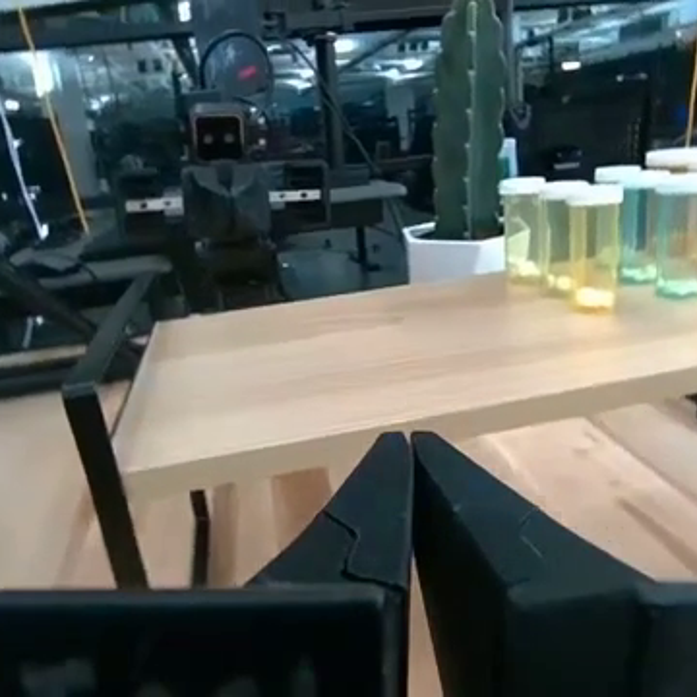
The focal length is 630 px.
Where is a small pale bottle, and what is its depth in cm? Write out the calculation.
Pixel: (591, 202)
Edge pixels: (570, 247), (618, 247)
Span in pixels = 618 - 570 = 48 px
True span ≈ 2.3 cm
Depth = focal length × true span / span in pixels = 630 × 2.3 / 48 = 30.2 cm
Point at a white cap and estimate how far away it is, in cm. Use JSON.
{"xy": [523, 184], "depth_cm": 37.1}
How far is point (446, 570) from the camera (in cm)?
7.8
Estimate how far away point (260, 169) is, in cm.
53.2
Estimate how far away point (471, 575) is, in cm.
6.8
